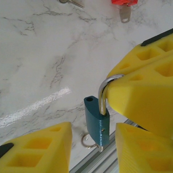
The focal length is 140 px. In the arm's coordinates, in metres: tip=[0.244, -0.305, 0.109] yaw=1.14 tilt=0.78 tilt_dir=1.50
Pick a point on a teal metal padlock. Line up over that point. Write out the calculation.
Teal metal padlock: at (96, 122)
Spot straight below the gripper: (94, 129)
Gap right in the image ~ -0.005 m
Gap up in the image ~ 0.011 m
Image right, in the arm's axes = (cos(yaw), sin(yaw)) = (cos(1.14), sin(1.14)) = (0.418, 0.909)
Image up, in the arm's axes = (-sin(yaw), cos(yaw)) = (-0.909, 0.418)
Move = gap right * image right + gap up * image up = -0.005 * (0.418, 0.909) + 0.011 * (-0.909, 0.418) = (-0.012, 0.000) m
Goal = tip + move = (0.244, -0.305) + (-0.012, 0.000) = (0.232, -0.305) m
Distance to move = sqrt((-0.012)**2 + 0.000**2) = 0.012 m
Already lined up (within 0.02 m)? 0.012 < 0.02, so yes
